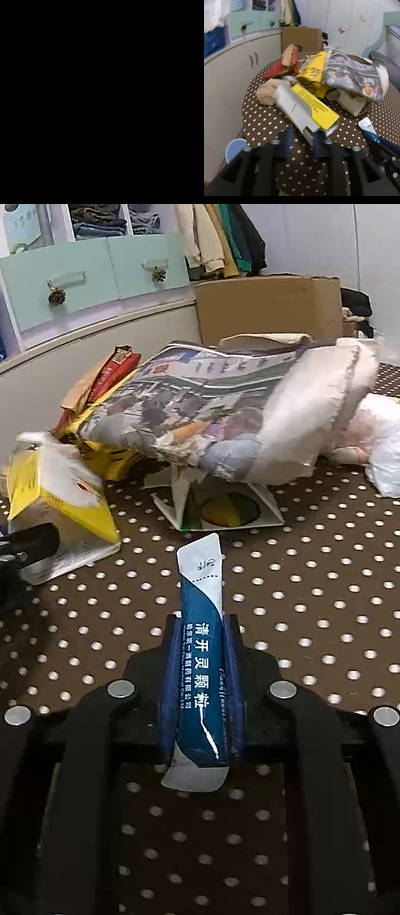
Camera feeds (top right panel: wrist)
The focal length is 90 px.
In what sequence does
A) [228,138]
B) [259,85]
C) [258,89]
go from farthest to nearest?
[228,138] → [259,85] → [258,89]

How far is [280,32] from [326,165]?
124.4cm

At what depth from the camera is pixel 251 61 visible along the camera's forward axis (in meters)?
0.682

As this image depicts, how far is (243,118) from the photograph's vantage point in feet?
0.433

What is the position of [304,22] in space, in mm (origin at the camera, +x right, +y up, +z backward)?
(55, 1334, -1228)

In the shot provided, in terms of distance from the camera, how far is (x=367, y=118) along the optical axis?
0.128 m

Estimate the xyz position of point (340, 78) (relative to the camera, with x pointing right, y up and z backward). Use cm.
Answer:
(5.3, 2.7, -11.9)

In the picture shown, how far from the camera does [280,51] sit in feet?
3.543

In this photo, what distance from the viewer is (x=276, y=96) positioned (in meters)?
0.134

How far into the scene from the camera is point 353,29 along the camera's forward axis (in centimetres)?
104.4

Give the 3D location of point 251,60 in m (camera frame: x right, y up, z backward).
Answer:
(-0.440, 0.331, -0.672)

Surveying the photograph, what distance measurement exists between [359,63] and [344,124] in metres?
0.114

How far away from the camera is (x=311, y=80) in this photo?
0.429 ft

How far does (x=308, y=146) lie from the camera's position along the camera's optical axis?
0.107m

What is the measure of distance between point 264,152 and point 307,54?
0.395 m

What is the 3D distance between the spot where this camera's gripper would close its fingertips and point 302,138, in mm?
22

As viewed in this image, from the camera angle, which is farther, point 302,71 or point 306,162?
point 302,71

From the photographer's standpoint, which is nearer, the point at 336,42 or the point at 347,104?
the point at 347,104

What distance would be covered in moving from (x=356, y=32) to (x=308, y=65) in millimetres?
1660

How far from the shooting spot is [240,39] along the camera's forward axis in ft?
1.830

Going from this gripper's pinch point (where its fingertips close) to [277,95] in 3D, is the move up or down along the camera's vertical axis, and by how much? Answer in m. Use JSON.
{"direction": "up", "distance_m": 0.041}

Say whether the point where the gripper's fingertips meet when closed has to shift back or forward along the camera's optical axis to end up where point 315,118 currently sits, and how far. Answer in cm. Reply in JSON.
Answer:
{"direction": "back", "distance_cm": 3.1}

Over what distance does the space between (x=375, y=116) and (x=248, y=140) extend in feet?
0.779

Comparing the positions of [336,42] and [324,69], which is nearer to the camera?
[324,69]

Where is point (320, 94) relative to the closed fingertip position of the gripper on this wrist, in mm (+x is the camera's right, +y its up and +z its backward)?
(32, 43, -18)

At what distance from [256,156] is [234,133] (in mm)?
866

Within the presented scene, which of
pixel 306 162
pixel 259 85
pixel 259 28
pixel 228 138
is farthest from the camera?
pixel 259 28
